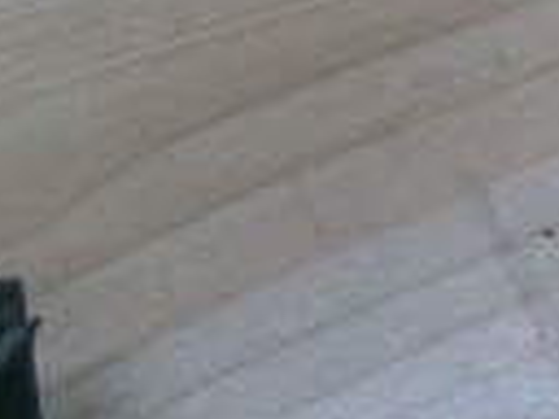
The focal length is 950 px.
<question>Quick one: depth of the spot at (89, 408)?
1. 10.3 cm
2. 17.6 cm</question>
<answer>1</answer>
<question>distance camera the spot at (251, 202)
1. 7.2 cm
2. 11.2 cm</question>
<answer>2</answer>
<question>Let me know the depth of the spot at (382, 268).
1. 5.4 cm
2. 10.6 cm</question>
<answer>2</answer>
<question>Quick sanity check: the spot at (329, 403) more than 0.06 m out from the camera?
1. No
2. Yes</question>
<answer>2</answer>
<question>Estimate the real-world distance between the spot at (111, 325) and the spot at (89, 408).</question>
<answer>1.0 cm.</answer>
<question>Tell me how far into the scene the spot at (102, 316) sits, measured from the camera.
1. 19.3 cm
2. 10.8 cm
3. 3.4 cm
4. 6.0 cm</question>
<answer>2</answer>
